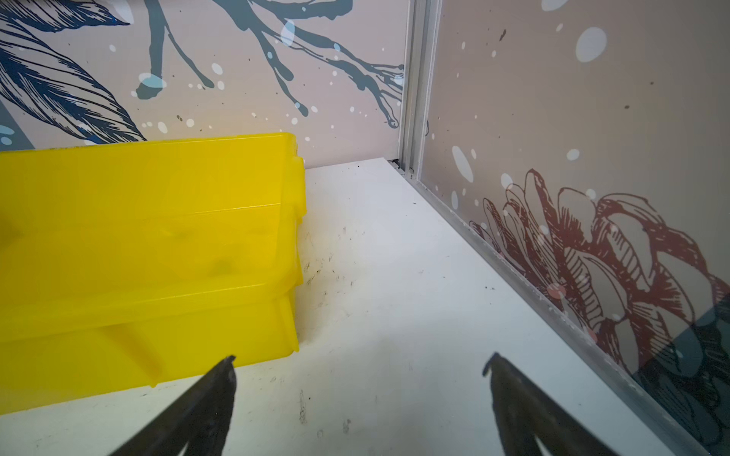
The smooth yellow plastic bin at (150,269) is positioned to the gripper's left.
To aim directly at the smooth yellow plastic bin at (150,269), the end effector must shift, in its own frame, down.
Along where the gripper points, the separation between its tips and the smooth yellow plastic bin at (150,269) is 6.5 in.
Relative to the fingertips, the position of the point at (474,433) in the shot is lower.
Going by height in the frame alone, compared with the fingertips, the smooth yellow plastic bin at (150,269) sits higher.
